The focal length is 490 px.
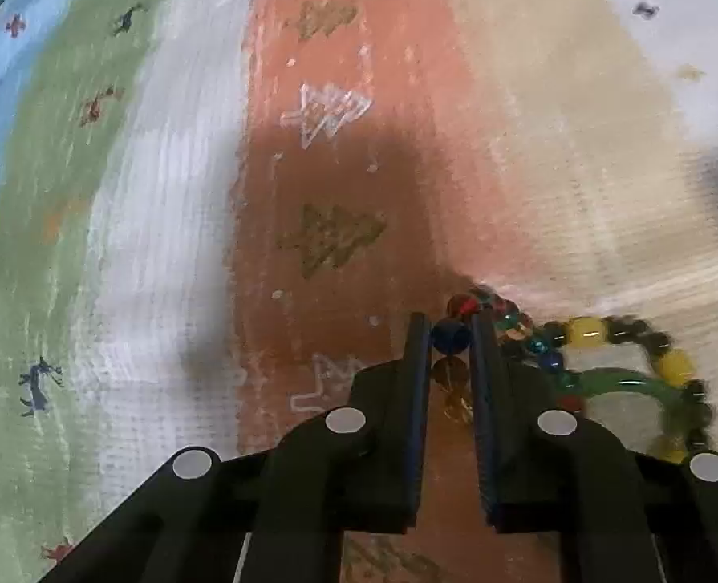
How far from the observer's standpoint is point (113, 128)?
23.6cm

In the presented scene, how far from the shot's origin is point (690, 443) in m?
0.14

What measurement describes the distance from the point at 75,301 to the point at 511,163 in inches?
8.00

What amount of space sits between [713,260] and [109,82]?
1.083ft

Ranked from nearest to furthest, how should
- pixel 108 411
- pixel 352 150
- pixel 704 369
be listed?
pixel 704 369
pixel 108 411
pixel 352 150

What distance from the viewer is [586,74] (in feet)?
0.67

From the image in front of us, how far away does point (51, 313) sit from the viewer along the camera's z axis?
0.655 ft

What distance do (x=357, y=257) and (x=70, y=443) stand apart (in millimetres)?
148

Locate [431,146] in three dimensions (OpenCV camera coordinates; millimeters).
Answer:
(30, -62, 203)

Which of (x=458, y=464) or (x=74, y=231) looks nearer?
(x=458, y=464)

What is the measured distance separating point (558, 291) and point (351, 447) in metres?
0.12

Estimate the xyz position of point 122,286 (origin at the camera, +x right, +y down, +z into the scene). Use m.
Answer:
(-0.103, 0.002, 0.198)

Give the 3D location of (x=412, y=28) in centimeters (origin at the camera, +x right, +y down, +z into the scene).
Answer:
(2.4, -13.5, 22.8)

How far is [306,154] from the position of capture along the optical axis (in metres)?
0.21

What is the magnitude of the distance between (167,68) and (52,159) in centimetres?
8.6

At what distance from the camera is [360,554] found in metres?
0.15

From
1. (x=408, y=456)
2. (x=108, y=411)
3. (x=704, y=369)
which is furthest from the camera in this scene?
(x=108, y=411)

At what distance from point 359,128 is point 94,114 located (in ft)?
0.53

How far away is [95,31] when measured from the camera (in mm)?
277

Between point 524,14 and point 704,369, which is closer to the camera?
point 704,369

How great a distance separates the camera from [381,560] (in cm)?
14.9

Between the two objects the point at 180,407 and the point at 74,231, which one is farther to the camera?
the point at 74,231

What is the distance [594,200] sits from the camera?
0.597 feet
